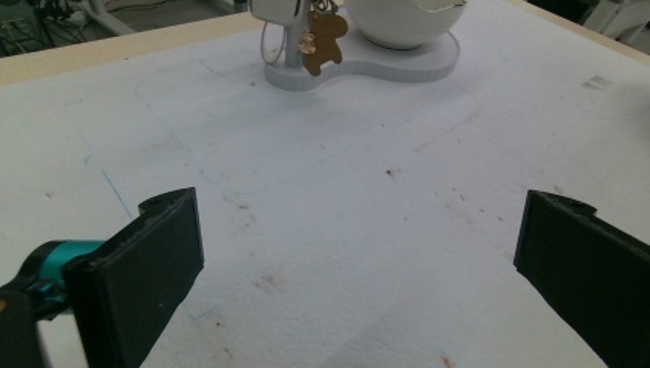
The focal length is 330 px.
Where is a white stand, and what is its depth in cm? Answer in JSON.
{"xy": [425, 65], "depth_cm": 35.6}
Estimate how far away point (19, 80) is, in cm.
29.8
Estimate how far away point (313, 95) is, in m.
0.313
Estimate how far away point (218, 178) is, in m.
0.234
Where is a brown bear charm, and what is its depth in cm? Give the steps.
Location: (328, 25)
Opposite edges: (304, 40), (337, 47)
Span in the image = sqrt((337 - 304)^2 + (47 - 40)^2) = 34 px
Physical span ≈ 2.9 cm
Depth = focal length * physical span / span in the image = 330 * 2.9 / 34 = 28.1 cm
